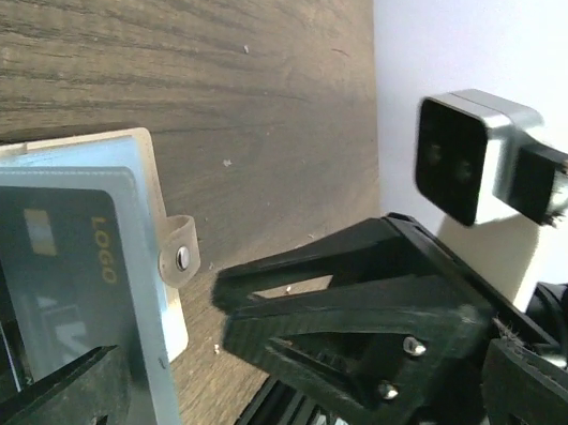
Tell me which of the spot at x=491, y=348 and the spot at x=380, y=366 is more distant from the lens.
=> spot at x=380, y=366
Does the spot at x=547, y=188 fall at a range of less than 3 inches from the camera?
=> No.
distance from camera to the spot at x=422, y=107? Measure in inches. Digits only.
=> 6.3
